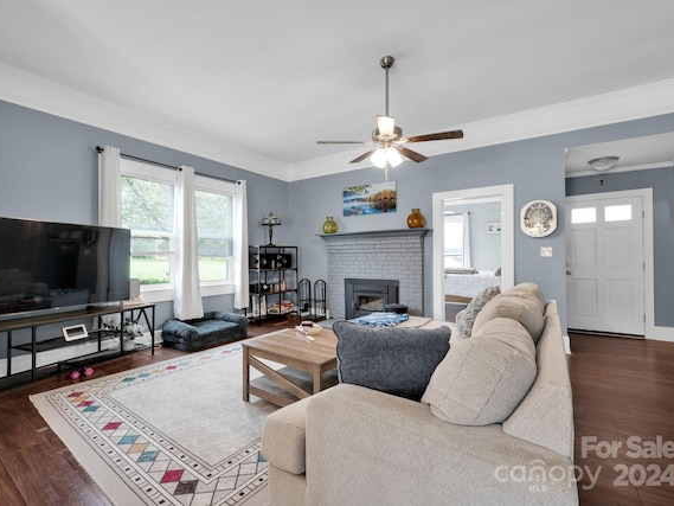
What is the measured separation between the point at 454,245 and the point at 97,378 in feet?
26.6

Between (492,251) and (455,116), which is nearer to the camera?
(455,116)

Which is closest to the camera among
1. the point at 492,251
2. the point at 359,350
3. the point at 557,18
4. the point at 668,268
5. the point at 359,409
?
the point at 359,409

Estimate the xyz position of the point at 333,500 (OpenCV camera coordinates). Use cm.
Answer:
(-2, 86, 118)

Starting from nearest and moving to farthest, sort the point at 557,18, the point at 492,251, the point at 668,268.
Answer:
the point at 557,18 → the point at 668,268 → the point at 492,251

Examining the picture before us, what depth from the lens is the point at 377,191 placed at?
5.56 meters

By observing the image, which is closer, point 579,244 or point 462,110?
point 462,110

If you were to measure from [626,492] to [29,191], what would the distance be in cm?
509

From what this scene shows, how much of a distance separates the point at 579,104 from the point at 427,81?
1.93m

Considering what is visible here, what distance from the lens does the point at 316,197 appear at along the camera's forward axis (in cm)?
623

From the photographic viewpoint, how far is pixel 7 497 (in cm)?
156

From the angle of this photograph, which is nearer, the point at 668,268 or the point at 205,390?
the point at 205,390

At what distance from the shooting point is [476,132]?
4.62 m

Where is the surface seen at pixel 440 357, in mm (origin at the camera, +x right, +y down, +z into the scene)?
(404, 412, 1359)

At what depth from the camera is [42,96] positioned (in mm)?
3327

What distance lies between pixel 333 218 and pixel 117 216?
3.29 metres

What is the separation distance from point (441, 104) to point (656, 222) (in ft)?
11.6

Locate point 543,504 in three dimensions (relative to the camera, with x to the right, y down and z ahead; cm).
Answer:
(49, 60, 83)

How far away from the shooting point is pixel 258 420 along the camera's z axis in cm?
234

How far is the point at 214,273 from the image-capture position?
5.27 m

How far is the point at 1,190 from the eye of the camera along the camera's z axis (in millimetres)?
3071

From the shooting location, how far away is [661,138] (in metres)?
3.83

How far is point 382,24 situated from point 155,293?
3976mm
